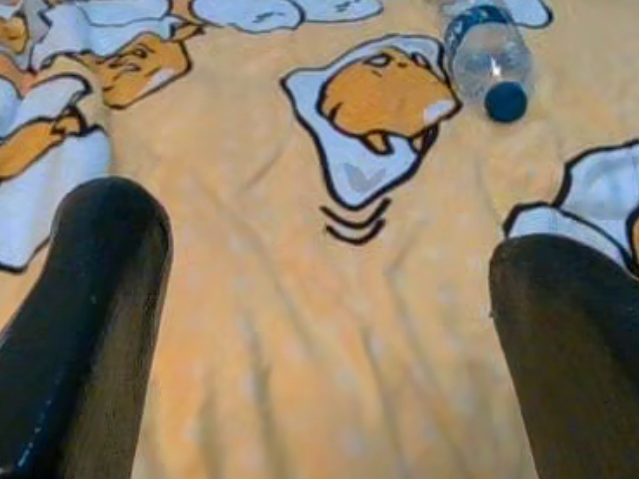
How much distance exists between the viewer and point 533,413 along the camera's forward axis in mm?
101

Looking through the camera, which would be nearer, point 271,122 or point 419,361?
point 419,361

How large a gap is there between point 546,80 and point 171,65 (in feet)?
1.030

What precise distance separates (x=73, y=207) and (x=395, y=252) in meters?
0.305

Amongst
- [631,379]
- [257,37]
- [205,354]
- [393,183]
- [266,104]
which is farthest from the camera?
[257,37]

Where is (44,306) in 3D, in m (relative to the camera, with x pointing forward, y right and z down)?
(0.073, -0.029, 0.007)

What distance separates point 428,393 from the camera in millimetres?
340

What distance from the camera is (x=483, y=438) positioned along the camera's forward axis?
0.343 m

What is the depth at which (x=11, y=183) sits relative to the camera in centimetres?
41.0

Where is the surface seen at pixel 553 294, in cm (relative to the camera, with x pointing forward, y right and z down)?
(9.1, 2.9, 0.7)

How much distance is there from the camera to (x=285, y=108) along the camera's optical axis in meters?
0.517

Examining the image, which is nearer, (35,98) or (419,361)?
(419,361)

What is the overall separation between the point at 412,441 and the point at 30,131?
321mm

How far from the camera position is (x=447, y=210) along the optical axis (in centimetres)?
42.7

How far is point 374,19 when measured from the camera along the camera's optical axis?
69.3 cm

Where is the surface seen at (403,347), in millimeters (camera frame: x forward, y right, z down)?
(349, 40, 52)

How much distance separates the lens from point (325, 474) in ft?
0.998

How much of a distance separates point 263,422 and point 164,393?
0.044 metres

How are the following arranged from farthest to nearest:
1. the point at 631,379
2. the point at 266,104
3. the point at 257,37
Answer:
the point at 257,37, the point at 266,104, the point at 631,379

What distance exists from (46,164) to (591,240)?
0.340 m

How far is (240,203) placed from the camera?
41.4 centimetres

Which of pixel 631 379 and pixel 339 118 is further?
pixel 339 118

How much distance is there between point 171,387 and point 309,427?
0.063m
